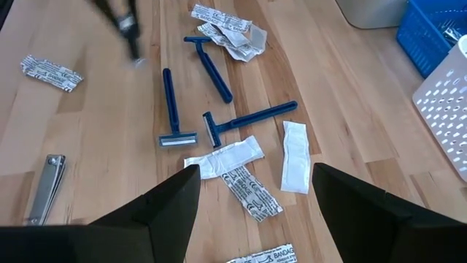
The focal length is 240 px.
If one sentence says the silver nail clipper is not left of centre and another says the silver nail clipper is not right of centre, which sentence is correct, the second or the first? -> the second
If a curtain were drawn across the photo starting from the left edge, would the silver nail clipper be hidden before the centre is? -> yes
